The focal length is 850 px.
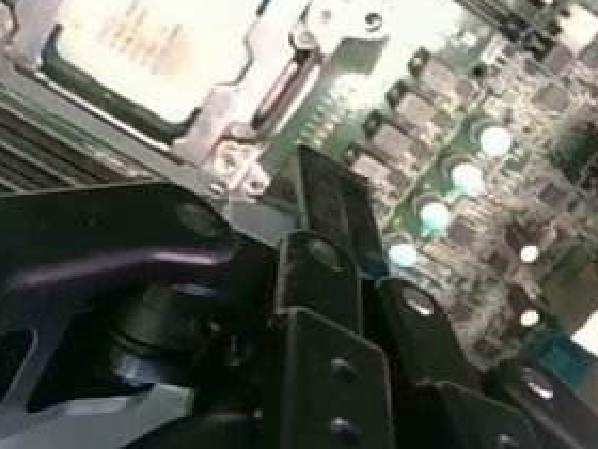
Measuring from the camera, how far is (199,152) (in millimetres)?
231

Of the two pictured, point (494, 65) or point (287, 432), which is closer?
point (287, 432)

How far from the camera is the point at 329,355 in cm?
9.4

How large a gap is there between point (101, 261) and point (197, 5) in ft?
0.430

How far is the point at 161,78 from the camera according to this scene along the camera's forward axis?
0.722 feet

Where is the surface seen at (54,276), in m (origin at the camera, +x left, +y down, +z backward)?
(0.026, 0.006, -0.089)

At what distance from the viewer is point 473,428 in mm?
94

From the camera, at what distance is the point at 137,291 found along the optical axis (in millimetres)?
104

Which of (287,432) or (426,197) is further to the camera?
(426,197)

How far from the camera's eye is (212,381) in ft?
0.368

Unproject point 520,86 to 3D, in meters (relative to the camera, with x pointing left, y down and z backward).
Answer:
(-0.061, -0.038, -0.236)

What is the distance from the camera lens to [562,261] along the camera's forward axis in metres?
0.260

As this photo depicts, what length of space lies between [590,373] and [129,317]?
7.67 inches

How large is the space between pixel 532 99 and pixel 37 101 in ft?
0.447

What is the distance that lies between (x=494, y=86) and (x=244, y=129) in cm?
7.0

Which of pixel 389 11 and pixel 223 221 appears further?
pixel 389 11

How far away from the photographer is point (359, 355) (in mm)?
98

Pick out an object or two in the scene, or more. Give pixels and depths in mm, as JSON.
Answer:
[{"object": "pale cpu", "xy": [152, 13], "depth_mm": 212}]
